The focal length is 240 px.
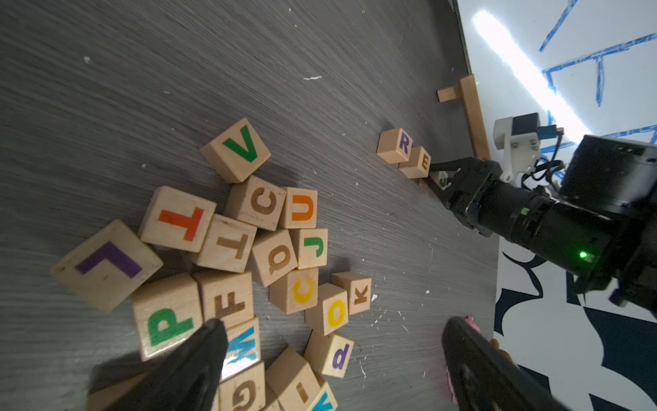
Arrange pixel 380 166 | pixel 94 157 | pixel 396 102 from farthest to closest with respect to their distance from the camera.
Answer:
pixel 396 102 > pixel 380 166 > pixel 94 157

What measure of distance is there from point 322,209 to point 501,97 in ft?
1.221

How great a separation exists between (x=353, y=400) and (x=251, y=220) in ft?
0.770

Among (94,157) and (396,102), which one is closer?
(94,157)

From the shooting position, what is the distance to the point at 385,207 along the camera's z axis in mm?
313

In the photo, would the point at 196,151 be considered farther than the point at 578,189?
No

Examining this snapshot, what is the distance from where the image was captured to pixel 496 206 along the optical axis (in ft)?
0.876

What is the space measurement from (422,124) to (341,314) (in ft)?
0.998

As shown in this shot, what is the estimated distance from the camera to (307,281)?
0.190 m

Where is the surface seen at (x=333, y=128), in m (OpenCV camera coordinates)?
(0.005, -0.076, 0.251)

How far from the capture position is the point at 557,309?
0.611 meters

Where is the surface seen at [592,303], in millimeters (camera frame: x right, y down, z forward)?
(619, 215, 572)

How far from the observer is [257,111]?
19.5 centimetres

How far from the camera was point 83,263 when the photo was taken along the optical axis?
0.355 ft

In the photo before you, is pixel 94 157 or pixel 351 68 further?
pixel 351 68

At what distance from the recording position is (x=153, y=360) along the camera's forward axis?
0.491 ft

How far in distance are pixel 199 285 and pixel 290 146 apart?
12.6cm

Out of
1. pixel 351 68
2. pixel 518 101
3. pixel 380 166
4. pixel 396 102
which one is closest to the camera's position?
pixel 351 68

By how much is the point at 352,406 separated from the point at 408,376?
0.385 ft

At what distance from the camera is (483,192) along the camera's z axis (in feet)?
0.903

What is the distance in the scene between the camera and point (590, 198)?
0.200m

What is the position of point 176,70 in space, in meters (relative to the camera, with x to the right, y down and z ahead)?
(-0.101, -0.084, 0.156)

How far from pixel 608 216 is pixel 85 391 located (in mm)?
384
